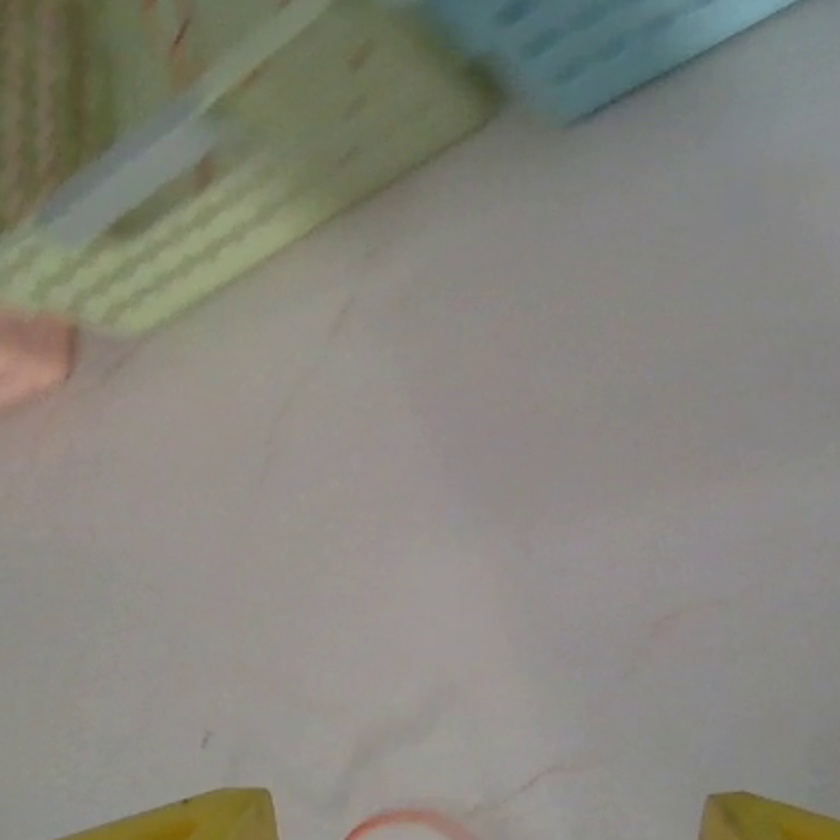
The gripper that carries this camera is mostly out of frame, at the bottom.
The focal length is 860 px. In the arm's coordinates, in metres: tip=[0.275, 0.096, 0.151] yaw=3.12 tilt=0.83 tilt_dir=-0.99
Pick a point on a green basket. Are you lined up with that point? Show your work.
Green basket: at (134, 151)
Going straight down, the gripper lands at: (782, 753)
Gap right in the image ≈ -0.159 m
Gap up in the image ≈ 0.172 m
Image right, in the arm's axes = (cos(yaw), sin(yaw)) = (cos(3.12), sin(3.12)) = (-1.000, 0.022)
Image up, in the arm's axes = (-sin(yaw), cos(yaw)) = (-0.022, -1.000)
Move = gap right · image right + gap up · image up = -0.159 · (-1.000, 0.022) + 0.172 · (-0.022, -1.000) = (0.155, -0.175) m
Target = tip + move = (0.275, 0.096) + (0.155, -0.175) = (0.430, -0.079) m
Distance to move = √(0.155² + (-0.175)²) = 0.234 m
Lined up (within 0.02 m)? 0.234 ≥ 0.02, so no
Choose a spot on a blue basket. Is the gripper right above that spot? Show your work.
Blue basket: at (570, 55)
Going straight down, the gripper lands at: (782, 753)
Gap right in the image ≈ -0.039 m
Gap up in the image ≈ 0.188 m
Image right, in the arm's axes = (cos(yaw), sin(yaw)) = (cos(3.12), sin(3.12)) = (-1.000, 0.022)
Image up, in the arm's axes = (-sin(yaw), cos(yaw)) = (-0.022, -1.000)
Move = gap right · image right + gap up · image up = -0.039 · (-1.000, 0.022) + 0.188 · (-0.022, -1.000) = (0.035, -0.189) m
Target = tip + move = (0.275, 0.096) + (0.035, -0.189) = (0.310, -0.093) m
Distance to move = √(0.035² + (-0.189)²) = 0.192 m
Lined up (within 0.02 m)? 0.192 ≥ 0.02, so no
